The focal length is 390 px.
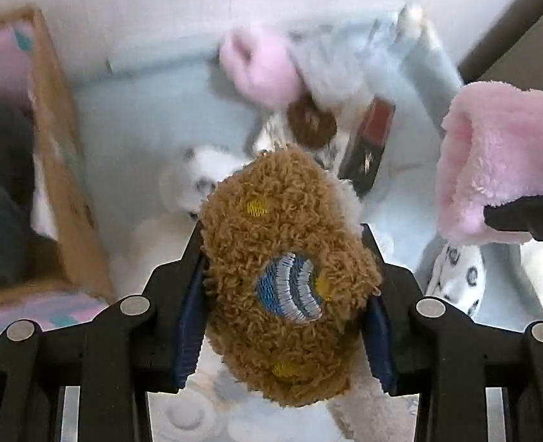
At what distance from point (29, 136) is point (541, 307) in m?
0.43

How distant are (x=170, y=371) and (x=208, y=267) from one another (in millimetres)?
38

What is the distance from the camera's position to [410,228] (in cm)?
30.5

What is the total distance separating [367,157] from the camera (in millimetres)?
305

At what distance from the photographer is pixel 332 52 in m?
0.30

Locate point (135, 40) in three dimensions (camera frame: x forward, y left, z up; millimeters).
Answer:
(265, 106, 135)

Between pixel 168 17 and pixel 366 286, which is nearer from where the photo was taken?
pixel 366 286

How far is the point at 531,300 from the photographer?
0.29 m

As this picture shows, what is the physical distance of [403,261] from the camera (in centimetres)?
29.5

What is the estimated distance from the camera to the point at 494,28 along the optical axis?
38.5 cm

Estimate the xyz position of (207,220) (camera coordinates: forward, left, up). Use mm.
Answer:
(107, 17, 0)

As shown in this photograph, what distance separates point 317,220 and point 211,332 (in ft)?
0.14

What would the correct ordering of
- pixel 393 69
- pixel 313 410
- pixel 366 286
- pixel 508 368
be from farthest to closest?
pixel 393 69, pixel 313 410, pixel 366 286, pixel 508 368

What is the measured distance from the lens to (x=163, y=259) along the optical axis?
26.8 centimetres

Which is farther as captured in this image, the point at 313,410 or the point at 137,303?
the point at 313,410

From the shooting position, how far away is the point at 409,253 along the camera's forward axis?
29.8 cm

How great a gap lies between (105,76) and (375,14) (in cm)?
24.9

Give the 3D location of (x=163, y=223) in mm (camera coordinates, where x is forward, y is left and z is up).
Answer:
(276, 77, -3)

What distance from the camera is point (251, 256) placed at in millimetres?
98

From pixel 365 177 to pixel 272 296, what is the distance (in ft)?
0.75

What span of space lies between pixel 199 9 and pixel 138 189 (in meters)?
0.14

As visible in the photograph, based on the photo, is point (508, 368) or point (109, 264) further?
point (109, 264)

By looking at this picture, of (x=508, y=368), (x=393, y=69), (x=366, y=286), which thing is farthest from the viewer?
(x=393, y=69)
